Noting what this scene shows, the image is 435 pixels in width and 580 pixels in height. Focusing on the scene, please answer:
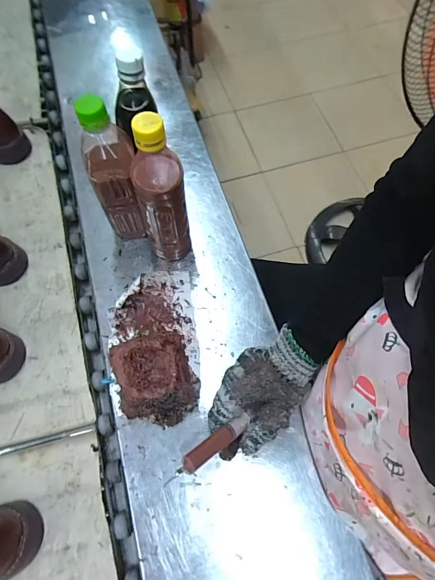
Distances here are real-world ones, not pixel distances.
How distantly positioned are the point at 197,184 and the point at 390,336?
1.247 ft

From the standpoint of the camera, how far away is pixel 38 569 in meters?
0.378

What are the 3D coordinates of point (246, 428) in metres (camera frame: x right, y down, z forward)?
(0.031, 0.149, 0.366)

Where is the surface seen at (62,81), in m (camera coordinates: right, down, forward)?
(-0.305, -0.410, 0.671)

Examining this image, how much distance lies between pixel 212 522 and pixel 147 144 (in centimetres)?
39.9

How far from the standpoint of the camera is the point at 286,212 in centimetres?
147.0

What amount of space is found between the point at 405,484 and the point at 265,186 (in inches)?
52.87

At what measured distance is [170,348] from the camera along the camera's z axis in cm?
36.8

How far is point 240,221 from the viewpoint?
4.705 feet

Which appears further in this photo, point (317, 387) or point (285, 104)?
point (285, 104)

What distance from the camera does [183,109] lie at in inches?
24.34

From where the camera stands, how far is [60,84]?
67.2 cm

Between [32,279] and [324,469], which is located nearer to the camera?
[324,469]

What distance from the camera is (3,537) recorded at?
13.22 inches

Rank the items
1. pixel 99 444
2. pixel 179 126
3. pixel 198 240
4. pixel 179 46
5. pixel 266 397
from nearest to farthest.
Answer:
pixel 266 397, pixel 99 444, pixel 198 240, pixel 179 126, pixel 179 46

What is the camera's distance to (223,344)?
1.481 ft

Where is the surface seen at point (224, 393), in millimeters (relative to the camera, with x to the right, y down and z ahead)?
(8, 112, 369)

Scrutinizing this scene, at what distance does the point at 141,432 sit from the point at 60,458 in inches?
4.52

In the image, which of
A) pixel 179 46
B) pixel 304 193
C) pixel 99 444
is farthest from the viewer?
pixel 304 193

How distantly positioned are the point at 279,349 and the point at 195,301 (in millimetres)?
139

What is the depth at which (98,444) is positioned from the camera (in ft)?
1.398

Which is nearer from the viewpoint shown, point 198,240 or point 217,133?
point 198,240

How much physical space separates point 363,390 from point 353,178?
138.6cm
